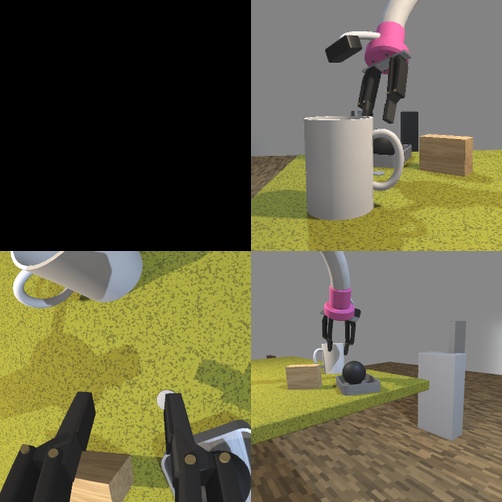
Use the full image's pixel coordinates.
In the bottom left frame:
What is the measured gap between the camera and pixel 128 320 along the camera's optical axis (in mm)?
205

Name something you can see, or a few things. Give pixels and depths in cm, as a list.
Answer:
- mug (78, 274): 13.3 cm
- block (103, 477): 17.4 cm

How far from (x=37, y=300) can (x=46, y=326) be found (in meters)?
0.071

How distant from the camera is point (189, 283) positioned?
7.03 inches

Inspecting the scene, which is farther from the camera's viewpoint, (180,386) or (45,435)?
(45,435)

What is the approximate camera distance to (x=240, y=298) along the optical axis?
163mm

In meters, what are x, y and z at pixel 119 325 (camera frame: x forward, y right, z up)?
(0.209, -0.007, 0.055)

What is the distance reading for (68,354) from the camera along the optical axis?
0.235 m

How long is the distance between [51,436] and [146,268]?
9.64 inches

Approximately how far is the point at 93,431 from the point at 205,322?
17.7 centimetres

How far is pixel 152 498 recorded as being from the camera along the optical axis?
0.714ft

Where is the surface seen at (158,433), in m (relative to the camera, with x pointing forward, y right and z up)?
(0.206, 0.035, -0.062)

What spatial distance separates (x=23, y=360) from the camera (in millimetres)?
265

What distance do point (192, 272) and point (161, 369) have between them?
106 millimetres

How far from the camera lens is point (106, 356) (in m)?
0.218

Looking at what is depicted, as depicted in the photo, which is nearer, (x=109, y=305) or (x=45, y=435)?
(x=109, y=305)

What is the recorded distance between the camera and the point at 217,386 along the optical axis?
180 millimetres
